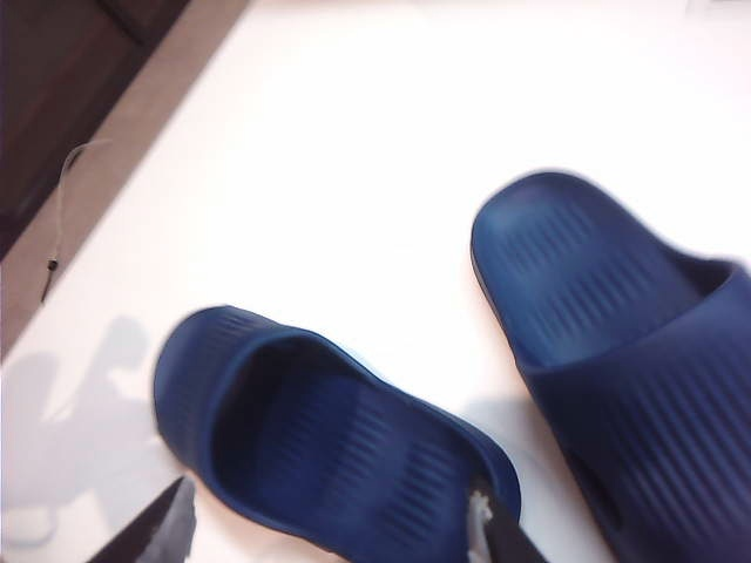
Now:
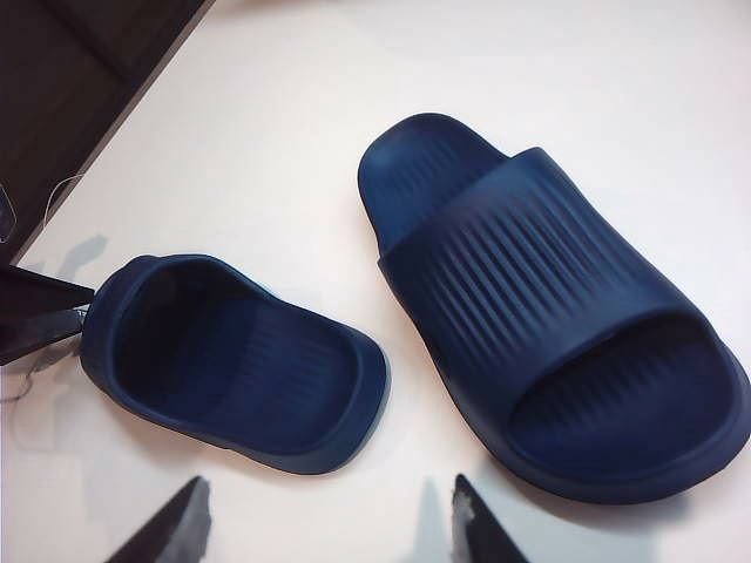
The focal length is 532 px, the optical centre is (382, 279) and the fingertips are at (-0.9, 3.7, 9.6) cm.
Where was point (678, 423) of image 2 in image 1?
out of view
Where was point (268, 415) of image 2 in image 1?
[383, 530]
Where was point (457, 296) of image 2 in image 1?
[651, 454]
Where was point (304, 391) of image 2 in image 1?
[426, 505]
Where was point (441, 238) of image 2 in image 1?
[633, 380]
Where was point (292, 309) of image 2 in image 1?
[403, 398]
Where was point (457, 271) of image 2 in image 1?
[652, 424]
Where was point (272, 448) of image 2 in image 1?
out of view
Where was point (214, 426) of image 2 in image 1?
[317, 533]
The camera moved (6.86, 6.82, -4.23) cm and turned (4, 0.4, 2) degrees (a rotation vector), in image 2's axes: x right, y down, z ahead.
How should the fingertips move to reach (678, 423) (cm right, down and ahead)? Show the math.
In image 1: out of view, so can't triangulate
Estimated depth ≈ 20.7 cm
Right of the camera = (x - centre x) * depth / focal length = (678 - 382) * 20.7 / 532 = 11.5 cm
Down from the camera = (y - centre y) * depth / focal length = (423 - 279) * 20.7 / 532 = 5.6 cm
Offset = (right, down, depth) - fingertips = (11.5, 5.6, 20.7) - (-0.9, 3.7, 9.6) = (12.4, 1.9, 11.1) cm
Would closing now pinch that exact spot? no
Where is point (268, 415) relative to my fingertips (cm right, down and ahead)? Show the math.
In image 1: (383, 530)
Lens distortion: small
Corrected for the turn = (383, 530) rotated by (-4, -0.4, -2) degrees = (389, 577)
Disparity in y = 577 - 415 = 162 px
Pixels from centre = 577 - 279 = 298 px
Depth = (focal length * move down - pixels from centre * move ahead) / disparity = (532 * 6.82 - 298 * (-4.23)) / 162 = (3628.24 - (-1260.54)) / 162 = 4888.78 / 162 = 30.2 cm
Right of the camera = (x - centre x) * depth / focal length = (268 - 382) * 30.2 / 532 = -6.5 cm
Down from the camera = (y - centre y) * depth / focal length = (415 - 279) * 30.2 / 532 = 7.7 cm
Offset = (right, down, depth) - fingertips = (-6.5, 7.7, 30.2) - (-0.9, 3.7, 9.6) = (-5.6, 4.0, 20.6) cm
Would closing now pinch that exact spot? no
